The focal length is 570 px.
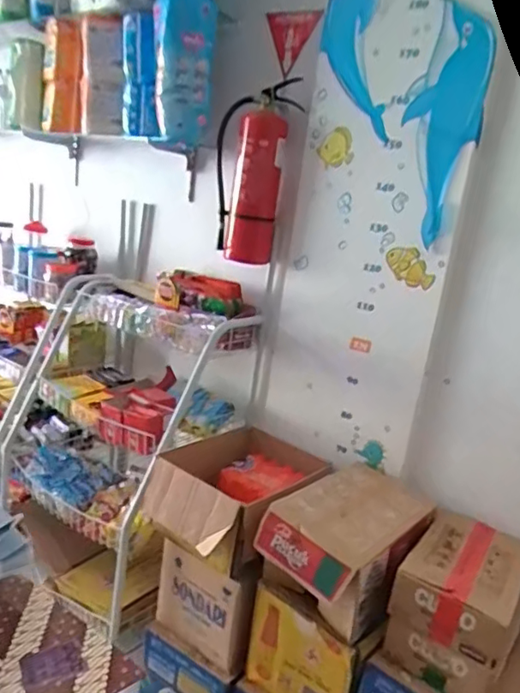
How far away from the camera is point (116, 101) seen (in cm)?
204.6

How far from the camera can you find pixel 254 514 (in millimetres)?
1276

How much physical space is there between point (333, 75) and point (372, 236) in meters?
0.499

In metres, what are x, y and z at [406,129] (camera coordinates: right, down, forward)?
(0.380, -0.562, 1.484)

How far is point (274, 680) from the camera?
4.126ft

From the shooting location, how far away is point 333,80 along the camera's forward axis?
1.627 m

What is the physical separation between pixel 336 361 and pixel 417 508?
0.458 meters

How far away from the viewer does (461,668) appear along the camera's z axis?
1071 mm

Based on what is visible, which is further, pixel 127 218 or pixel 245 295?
pixel 127 218

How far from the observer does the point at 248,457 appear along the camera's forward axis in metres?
1.605

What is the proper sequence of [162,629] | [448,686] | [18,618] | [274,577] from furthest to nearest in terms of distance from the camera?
1. [162,629]
2. [274,577]
3. [448,686]
4. [18,618]

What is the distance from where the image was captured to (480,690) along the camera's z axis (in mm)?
1065

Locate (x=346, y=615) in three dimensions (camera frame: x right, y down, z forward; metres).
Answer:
(0.171, 0.531, 1.123)

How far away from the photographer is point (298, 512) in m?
1.249

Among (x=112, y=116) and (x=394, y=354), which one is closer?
(x=394, y=354)

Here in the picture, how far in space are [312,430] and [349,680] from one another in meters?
0.628

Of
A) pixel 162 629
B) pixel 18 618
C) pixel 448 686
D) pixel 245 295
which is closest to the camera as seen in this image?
pixel 18 618

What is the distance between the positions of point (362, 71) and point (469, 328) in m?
0.755

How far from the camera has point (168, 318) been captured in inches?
64.76

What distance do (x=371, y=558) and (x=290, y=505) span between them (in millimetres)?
210

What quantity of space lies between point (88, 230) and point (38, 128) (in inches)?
17.56

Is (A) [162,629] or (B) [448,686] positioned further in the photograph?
(A) [162,629]

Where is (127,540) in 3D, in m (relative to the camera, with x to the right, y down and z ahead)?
(-0.342, 0.498, 1.461)
